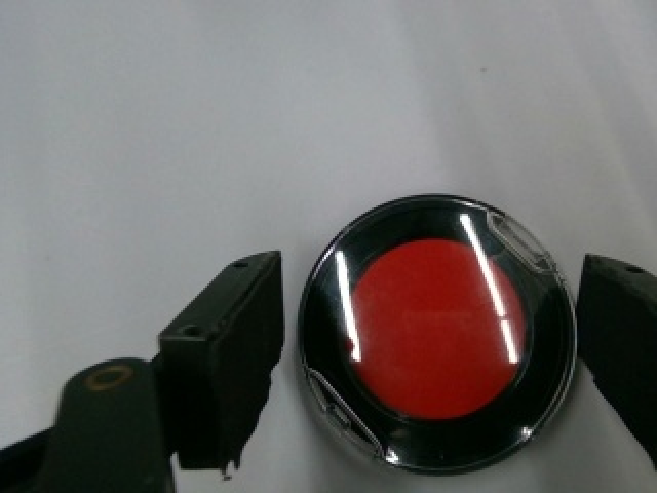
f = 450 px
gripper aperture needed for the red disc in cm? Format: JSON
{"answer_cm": 3.7}
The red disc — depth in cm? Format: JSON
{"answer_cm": 10.0}
